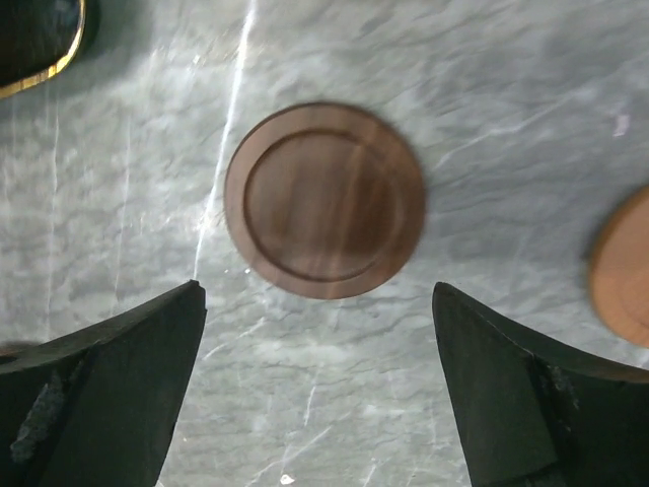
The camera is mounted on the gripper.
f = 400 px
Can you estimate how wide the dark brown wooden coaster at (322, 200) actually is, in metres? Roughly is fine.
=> 0.09
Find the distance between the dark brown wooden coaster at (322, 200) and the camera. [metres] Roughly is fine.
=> 0.17
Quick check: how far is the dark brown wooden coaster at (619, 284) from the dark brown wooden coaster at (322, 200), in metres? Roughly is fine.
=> 0.14
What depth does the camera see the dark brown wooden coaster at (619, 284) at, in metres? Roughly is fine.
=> 0.18
